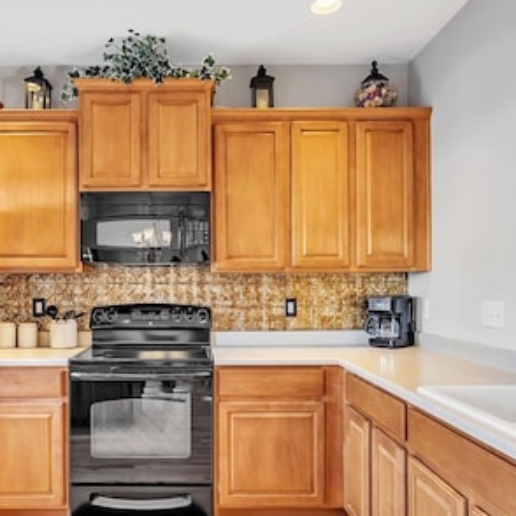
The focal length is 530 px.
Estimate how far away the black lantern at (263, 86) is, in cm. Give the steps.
Edges: (261, 64), (261, 108)
Physical size ≈ 25.7 cm
Size in the image = 108 - 64 = 44 px
Distance from the camera = focal length · physical size / size in the image = 530 · 25.7 / 44 = 309.6 cm
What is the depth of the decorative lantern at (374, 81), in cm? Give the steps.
Edges: (375, 60), (375, 107)
Physical size ≈ 27.6 cm
Size in the image = 107 - 60 = 47 px
Distance from the camera = focal length · physical size / size in the image = 530 · 27.6 / 47 = 311.2 cm
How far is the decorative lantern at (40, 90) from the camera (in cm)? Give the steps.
Edges: (38, 66), (38, 109)
Physical size ≈ 25.2 cm
Size in the image = 109 - 66 = 43 px
Distance from the camera = focal length · physical size / size in the image = 530 · 25.2 / 43 = 310.6 cm
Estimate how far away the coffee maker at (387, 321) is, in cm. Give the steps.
Edges: (392, 295), (392, 348)
Physical size ≈ 31.0 cm
Size in the image = 348 - 295 = 53 px
Distance from the camera = focal length · physical size / size in the image = 530 · 31.0 / 53 = 310.0 cm
